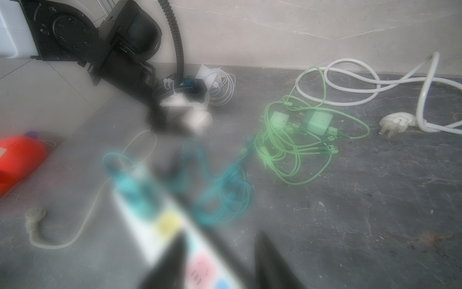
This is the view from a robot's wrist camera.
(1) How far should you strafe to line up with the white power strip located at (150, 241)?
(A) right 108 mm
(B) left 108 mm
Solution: (B) left 108 mm
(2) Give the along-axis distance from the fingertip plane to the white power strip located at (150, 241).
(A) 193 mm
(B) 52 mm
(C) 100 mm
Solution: (C) 100 mm
